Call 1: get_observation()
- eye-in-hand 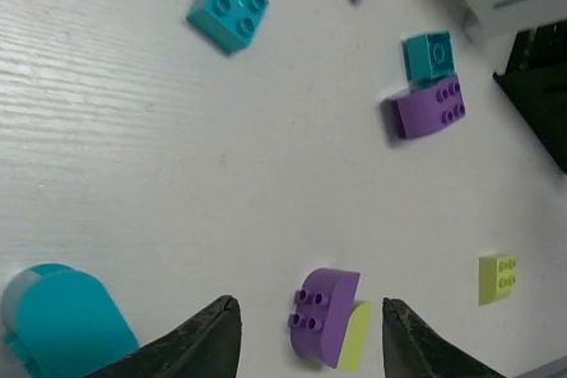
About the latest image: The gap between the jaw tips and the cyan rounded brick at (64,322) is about 12.3 cm.
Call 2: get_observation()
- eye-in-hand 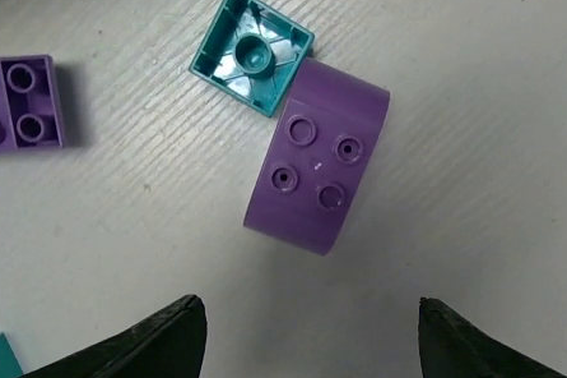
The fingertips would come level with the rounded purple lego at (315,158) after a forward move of 4.3 cm.
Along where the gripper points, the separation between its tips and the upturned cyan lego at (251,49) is 8.2 cm.
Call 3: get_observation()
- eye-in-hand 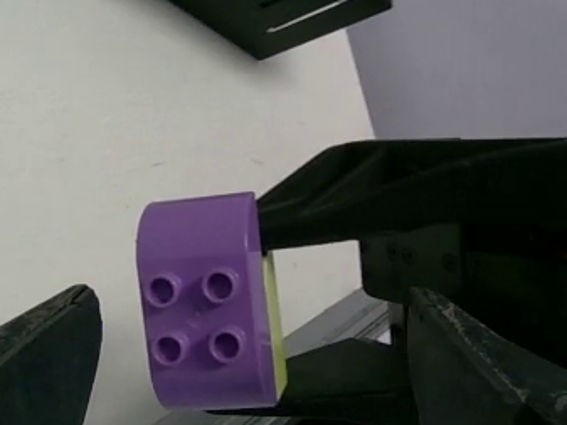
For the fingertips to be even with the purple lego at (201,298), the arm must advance 1.8 cm.
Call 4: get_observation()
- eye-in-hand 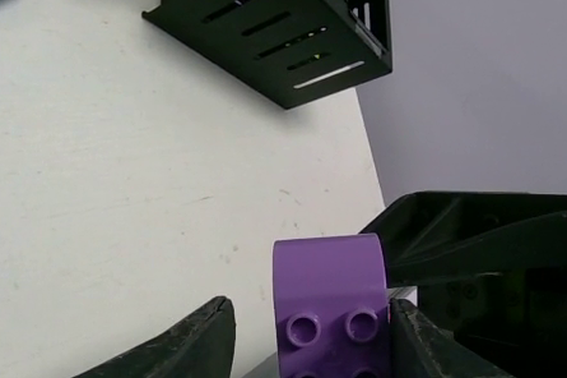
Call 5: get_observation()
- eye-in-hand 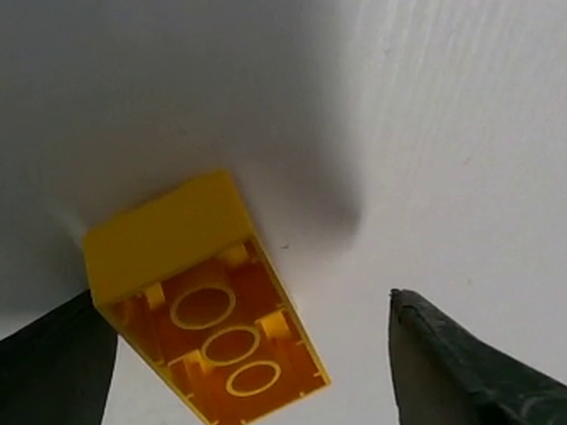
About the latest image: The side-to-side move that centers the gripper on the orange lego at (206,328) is 0.8 cm left.
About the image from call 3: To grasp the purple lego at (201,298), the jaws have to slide left.
